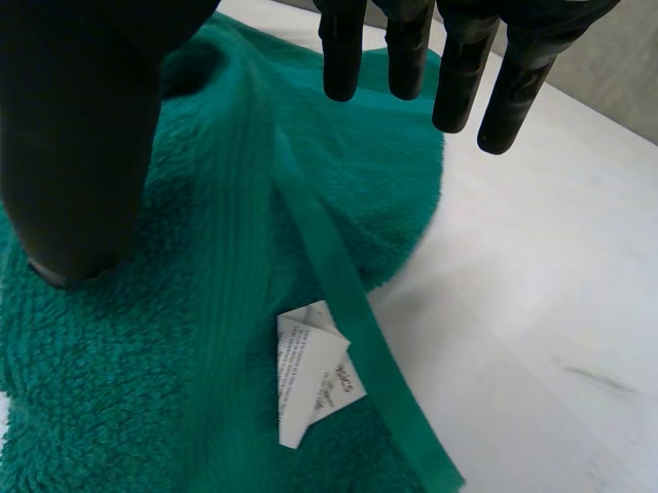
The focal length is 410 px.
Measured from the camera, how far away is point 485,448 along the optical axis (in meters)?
0.185

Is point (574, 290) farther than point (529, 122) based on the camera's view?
No

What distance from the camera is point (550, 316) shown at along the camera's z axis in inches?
10.15

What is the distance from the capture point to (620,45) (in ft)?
1.907

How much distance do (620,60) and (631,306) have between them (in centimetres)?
48.3

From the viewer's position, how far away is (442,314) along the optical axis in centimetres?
23.6

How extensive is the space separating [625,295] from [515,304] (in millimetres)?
105

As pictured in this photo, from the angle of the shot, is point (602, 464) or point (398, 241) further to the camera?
point (398, 241)

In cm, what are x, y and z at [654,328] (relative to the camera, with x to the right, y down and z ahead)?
(22.5, 5.8, 27.5)

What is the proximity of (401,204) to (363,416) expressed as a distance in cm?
16.2

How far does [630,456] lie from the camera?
200 millimetres

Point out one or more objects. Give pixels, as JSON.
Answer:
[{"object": "towel", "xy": [184, 339]}]

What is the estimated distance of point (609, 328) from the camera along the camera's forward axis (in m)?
0.264

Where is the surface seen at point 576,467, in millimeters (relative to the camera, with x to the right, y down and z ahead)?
(118, 106, 189)

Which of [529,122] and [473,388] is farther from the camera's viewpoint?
[529,122]

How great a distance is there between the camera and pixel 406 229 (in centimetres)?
28.0

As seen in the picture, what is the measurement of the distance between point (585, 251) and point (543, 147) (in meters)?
0.178

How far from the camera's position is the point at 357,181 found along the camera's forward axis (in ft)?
0.994
